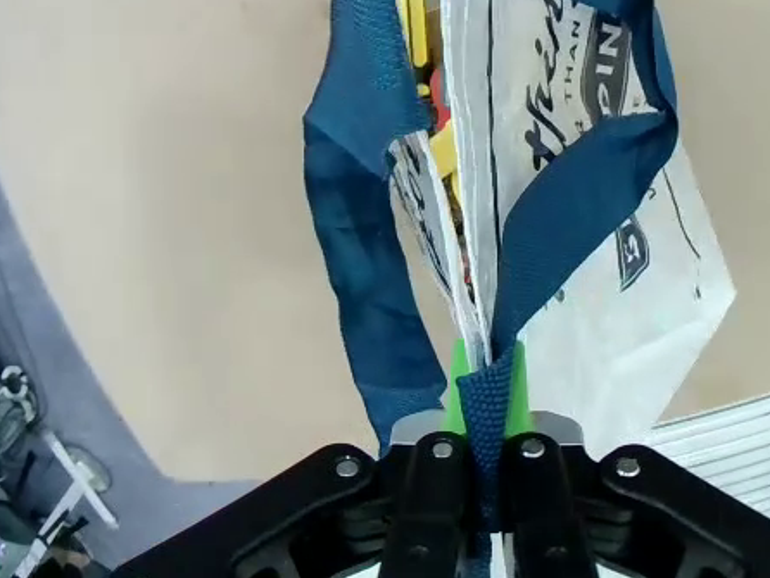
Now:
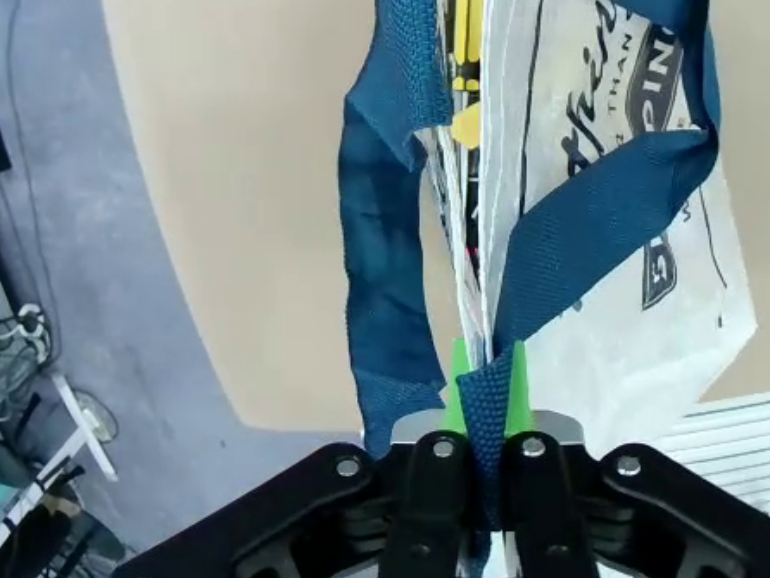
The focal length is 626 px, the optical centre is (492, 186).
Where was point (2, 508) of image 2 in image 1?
[14, 565]
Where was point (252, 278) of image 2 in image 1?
[136, 353]
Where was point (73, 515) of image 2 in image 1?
[83, 566]
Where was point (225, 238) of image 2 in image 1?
[105, 319]
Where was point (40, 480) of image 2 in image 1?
[42, 535]
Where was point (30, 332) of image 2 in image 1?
[15, 393]
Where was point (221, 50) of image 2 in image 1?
[66, 147]
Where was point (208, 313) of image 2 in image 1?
[107, 386]
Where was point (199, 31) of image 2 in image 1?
[45, 131]
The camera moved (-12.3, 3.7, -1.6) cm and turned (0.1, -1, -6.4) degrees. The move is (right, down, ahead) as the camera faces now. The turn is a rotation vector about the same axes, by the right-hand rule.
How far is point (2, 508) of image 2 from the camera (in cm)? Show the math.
Same point in image 1: (14, 565)
Lens distortion: too large to triangulate
Depth by eye ≈ 151.8 cm
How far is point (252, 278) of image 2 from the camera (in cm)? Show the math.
Same point in image 1: (136, 353)
Lens distortion: too large to triangulate
Depth by eye ≈ 52.1 cm
